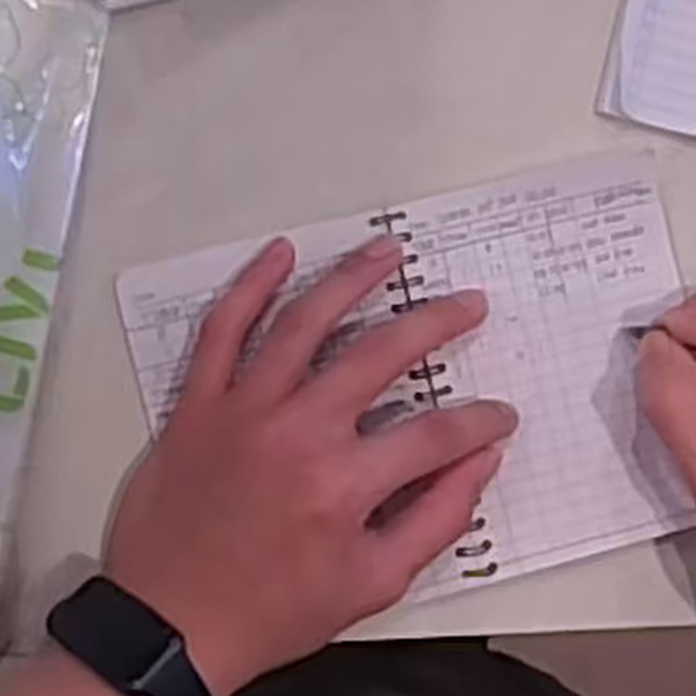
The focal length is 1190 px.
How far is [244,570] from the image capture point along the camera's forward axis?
39.2 centimetres

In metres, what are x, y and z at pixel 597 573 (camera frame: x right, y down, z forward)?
(0.095, 0.085, 0.462)

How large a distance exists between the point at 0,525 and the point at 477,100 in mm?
235

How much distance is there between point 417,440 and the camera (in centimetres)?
39.9

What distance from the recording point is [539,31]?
0.460 meters

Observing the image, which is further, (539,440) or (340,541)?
(539,440)

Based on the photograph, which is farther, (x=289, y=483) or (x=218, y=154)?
(x=218, y=154)

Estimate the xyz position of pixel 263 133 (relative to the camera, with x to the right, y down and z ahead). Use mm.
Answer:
(-33, -83, 459)

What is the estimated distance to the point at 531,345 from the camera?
1.496 feet

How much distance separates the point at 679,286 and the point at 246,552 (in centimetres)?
19.6

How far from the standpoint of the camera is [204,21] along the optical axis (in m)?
0.450

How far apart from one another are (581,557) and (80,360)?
0.202 m

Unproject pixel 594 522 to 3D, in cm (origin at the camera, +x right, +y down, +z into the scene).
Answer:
(9.2, 6.5, 45.5)

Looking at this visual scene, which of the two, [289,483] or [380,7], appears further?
[380,7]

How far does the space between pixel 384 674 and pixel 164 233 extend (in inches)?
13.14

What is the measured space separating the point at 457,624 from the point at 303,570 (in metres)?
0.082

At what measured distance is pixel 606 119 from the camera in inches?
18.07

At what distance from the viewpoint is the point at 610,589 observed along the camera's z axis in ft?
1.519

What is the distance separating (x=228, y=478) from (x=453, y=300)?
108mm

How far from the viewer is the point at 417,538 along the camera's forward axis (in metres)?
0.421

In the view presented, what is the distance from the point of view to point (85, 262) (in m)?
0.445
